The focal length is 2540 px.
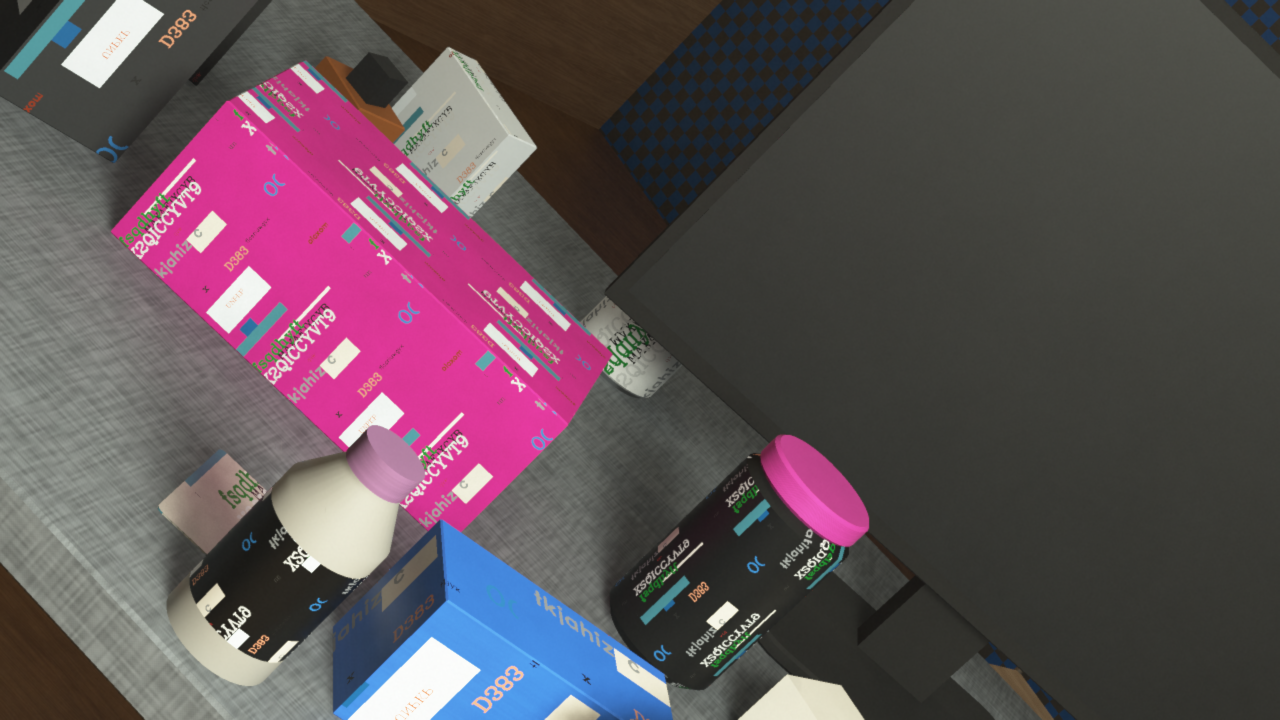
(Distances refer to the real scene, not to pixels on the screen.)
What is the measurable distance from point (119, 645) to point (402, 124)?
2.167ft

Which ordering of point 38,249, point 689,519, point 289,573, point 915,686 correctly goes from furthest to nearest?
point 915,686 > point 689,519 > point 38,249 > point 289,573

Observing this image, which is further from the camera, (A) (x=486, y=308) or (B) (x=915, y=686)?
(B) (x=915, y=686)

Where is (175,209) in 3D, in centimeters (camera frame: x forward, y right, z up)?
(123.0, -22.5, 7.3)

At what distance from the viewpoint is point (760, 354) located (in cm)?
149.0

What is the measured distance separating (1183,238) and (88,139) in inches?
24.10

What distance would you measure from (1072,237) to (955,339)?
3.55 inches

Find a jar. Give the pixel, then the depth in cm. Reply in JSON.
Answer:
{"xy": [738, 563], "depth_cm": 130.0}

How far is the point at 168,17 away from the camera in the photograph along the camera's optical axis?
1259 mm

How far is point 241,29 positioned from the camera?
1449mm

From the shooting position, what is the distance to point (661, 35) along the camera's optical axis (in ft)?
16.859

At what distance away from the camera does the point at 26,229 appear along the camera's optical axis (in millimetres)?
1176

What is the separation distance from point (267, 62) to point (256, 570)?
0.647 m

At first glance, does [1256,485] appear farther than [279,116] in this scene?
Yes

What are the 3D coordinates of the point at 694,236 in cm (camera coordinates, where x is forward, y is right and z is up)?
(146.9, 3.2, 7.1)

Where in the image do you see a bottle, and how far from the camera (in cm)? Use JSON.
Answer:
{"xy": [294, 557], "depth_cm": 99.3}

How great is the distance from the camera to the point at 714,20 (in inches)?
202.91

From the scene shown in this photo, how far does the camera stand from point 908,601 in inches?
60.89

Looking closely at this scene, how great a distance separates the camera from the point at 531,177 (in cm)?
467.8
